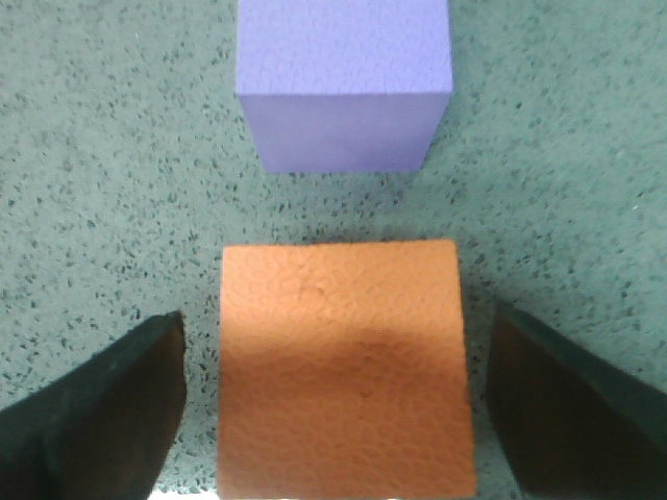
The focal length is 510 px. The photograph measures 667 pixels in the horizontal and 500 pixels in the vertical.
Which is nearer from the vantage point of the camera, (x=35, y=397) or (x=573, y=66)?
(x=35, y=397)

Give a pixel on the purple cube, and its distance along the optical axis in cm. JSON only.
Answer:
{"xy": [343, 83], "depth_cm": 14.3}

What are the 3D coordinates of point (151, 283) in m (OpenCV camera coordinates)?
(-0.068, 0.021, 0.190)

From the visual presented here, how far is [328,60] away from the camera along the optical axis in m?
0.145

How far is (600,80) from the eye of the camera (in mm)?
209

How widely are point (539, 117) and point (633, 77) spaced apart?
0.141ft

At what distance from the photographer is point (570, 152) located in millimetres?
201

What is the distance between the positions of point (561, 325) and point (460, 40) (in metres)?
0.121

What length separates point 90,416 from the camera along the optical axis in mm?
78

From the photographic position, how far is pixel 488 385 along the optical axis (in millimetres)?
107

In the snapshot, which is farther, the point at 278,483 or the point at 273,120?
the point at 273,120

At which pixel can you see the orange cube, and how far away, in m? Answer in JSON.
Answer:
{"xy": [343, 365], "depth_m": 0.122}

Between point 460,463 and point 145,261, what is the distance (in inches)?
5.17

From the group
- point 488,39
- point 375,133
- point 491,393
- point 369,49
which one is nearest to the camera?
point 491,393

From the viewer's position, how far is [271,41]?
0.147 metres

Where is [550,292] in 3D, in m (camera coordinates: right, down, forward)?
(0.079, 0.024, 0.187)

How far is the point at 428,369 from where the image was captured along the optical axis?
122 mm

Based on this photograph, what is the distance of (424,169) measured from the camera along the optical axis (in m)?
0.200
